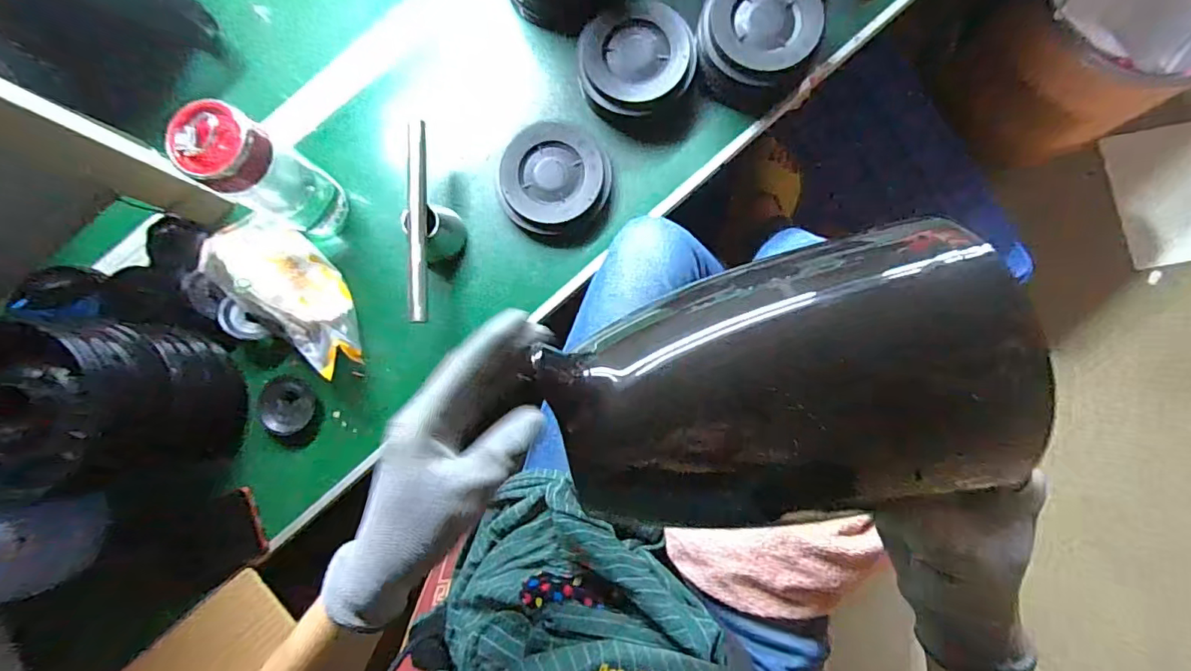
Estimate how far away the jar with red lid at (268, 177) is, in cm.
51.1
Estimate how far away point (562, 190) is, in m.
0.552
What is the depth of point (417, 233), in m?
0.520
